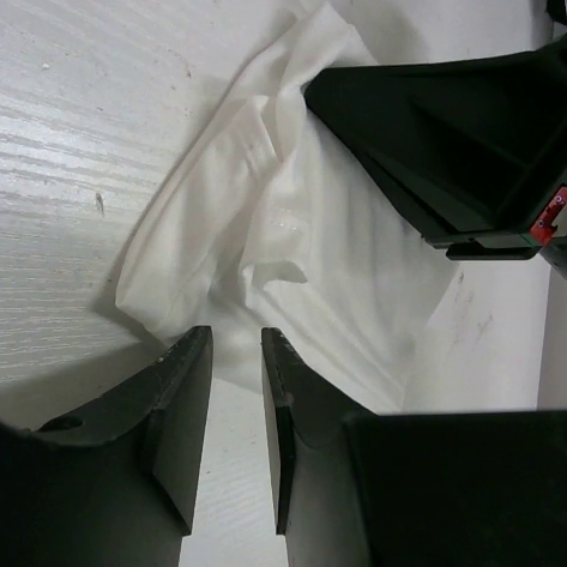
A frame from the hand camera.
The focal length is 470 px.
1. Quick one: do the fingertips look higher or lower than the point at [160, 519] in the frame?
In the frame, the fingertips appear higher than the point at [160, 519].
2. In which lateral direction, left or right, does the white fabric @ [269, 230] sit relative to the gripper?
The white fabric @ [269, 230]? right.
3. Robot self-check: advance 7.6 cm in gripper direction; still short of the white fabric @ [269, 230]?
No.
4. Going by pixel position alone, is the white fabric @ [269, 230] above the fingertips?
Yes.
